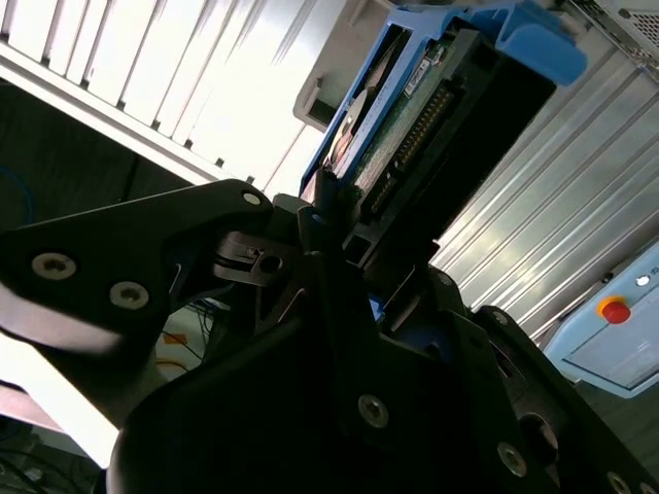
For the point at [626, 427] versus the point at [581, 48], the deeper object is the point at [626, 427].
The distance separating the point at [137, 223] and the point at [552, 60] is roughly 0.101 m.
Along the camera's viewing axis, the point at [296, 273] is 0.103 m out.
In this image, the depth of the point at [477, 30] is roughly 0.107 m.
